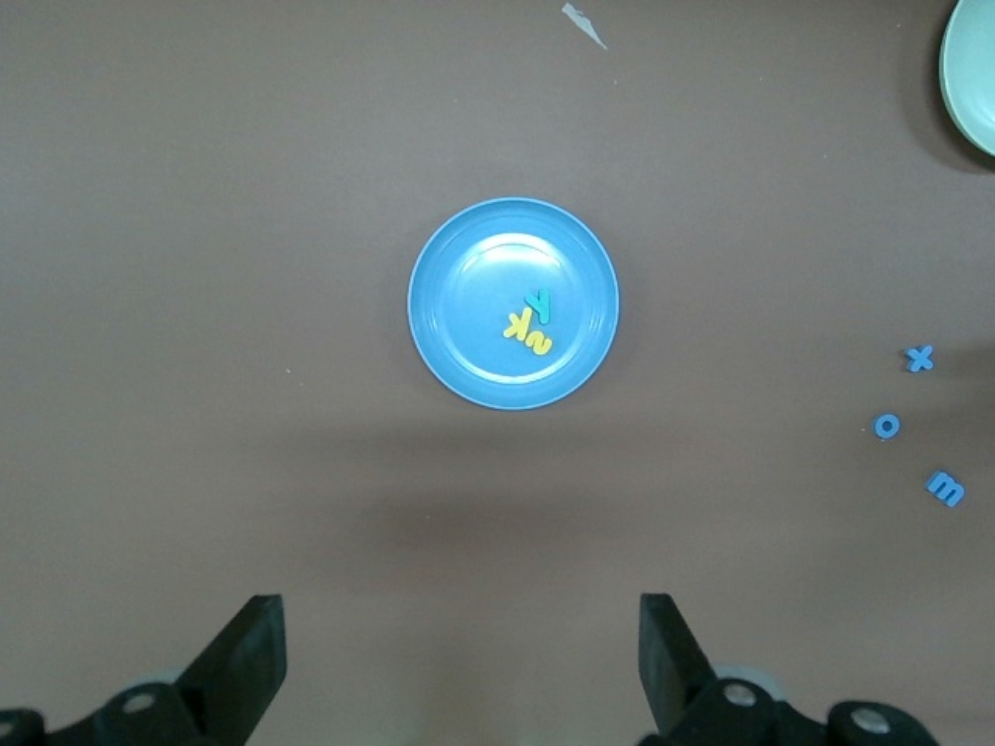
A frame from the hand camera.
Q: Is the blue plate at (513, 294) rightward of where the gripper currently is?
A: Yes
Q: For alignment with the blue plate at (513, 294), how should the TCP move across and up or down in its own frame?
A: Right: 0.8 inches, up: 4.2 inches
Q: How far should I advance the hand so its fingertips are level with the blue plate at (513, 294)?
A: 16.8 inches
